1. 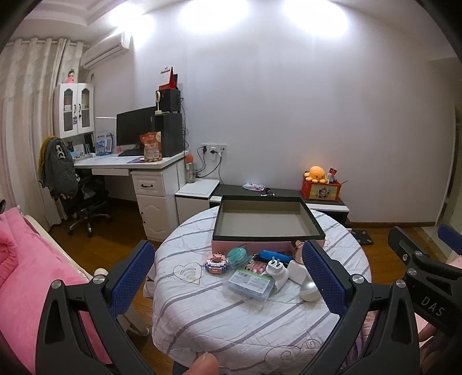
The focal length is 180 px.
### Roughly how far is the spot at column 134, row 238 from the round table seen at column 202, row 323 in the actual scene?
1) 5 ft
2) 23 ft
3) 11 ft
1)

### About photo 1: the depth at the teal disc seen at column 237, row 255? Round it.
1 ft.

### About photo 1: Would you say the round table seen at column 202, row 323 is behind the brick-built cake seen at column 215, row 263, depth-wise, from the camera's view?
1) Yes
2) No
2)

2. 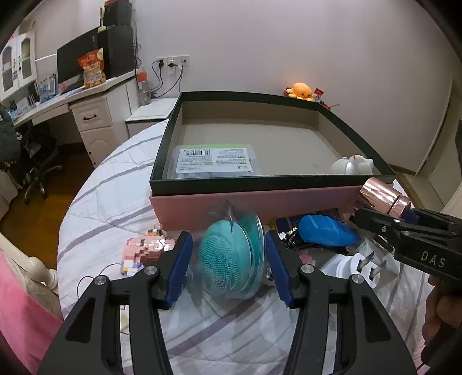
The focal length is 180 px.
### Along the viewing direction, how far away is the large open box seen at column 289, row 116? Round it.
1 ft.

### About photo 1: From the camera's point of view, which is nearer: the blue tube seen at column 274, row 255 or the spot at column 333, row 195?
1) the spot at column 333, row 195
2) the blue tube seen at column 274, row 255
2)

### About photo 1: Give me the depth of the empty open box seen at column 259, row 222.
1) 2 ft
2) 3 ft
1)

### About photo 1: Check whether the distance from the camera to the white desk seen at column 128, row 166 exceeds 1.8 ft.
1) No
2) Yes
2)

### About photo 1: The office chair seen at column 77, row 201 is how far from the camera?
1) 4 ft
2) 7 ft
1)

